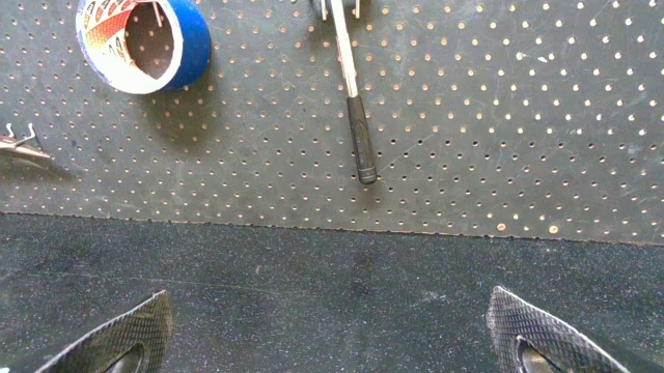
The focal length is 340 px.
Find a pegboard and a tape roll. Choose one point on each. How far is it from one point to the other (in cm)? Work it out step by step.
Pegboard: at (513, 86), depth ≈ 29.4 cm
Tape roll: at (105, 16), depth ≈ 28.8 cm
Gap across the image ≈ 35.8 cm
Depth gap = 29.4 − 28.8 = 0.6 cm
Distance = √(gap across the image² + depth gap²) = √(35.8² + 0.6²) = 35.8 cm
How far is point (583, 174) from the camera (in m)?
0.320
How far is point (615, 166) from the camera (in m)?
0.313
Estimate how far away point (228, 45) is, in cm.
31.4
